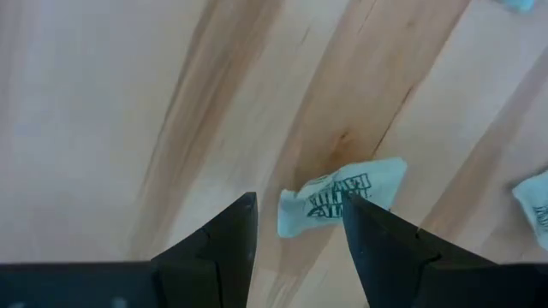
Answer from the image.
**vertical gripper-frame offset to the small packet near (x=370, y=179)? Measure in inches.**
0.3 in up.

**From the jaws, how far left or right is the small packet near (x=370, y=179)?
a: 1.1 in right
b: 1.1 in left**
a

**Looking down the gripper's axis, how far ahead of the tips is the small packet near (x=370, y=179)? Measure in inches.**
0.2 in.

